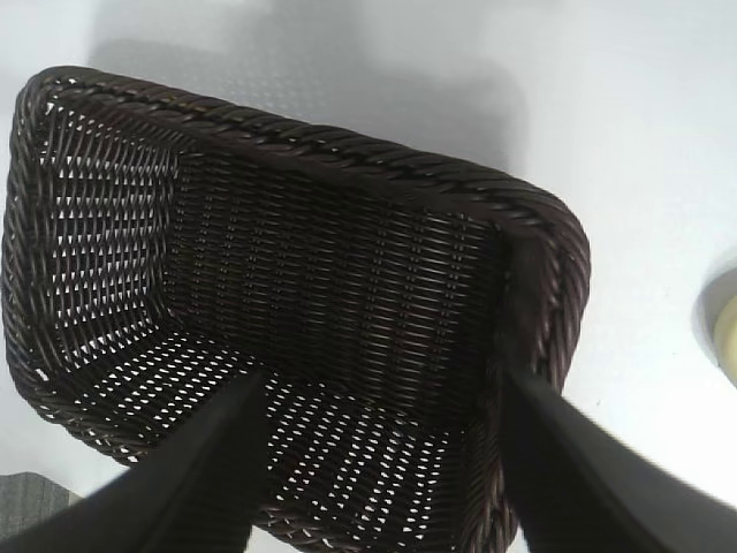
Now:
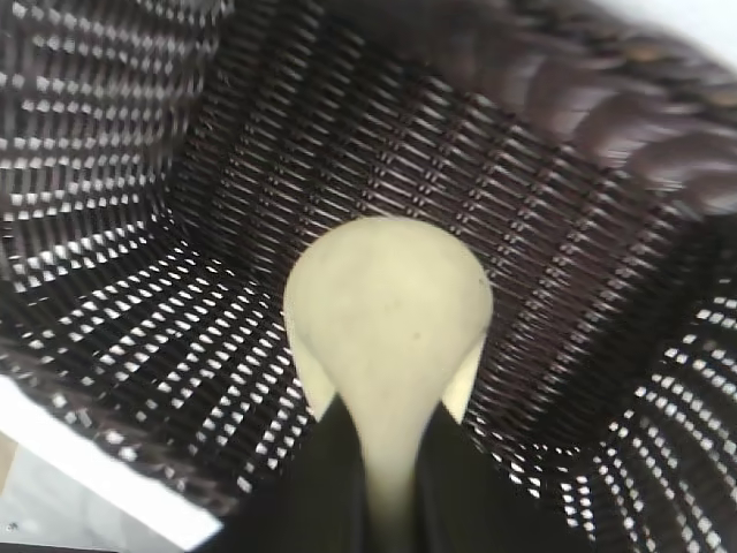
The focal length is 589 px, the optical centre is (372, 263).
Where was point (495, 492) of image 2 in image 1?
on the gripper
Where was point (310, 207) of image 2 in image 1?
[238, 271]
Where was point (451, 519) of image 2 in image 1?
on the gripper
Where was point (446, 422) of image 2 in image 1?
on the gripper
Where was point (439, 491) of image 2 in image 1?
on the gripper
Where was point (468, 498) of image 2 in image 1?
on the gripper
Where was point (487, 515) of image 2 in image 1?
on the gripper
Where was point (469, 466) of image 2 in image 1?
on the gripper
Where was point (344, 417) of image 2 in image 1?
on the gripper
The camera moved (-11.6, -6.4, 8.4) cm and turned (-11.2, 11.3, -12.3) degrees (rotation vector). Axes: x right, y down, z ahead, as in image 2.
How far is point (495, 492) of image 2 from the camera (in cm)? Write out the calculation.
Same point in image 1: it moves with the camera, so can't triangulate
Depth by eye ≈ 7.6 cm
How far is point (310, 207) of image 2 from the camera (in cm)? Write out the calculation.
Same point in image 1: (238, 271)
Lens distortion: small
Corrected for the turn = (238, 271) rotated by (11.2, -11.3, 12.3) degrees = (119, 107)
Disparity in x = 119 − 310 = -191 px
Pixels from centre = 119 − 372 = -253 px
Depth = (focal length × move right − pixels from centre × move ahead) ÷ disparity = (589 × (-11.6) − (-253) × 8.4) ÷ (-191) = (-6832.4 − (-2125.2)) ÷ (-191) = -4707.2 ÷ (-191) = 24.6 cm
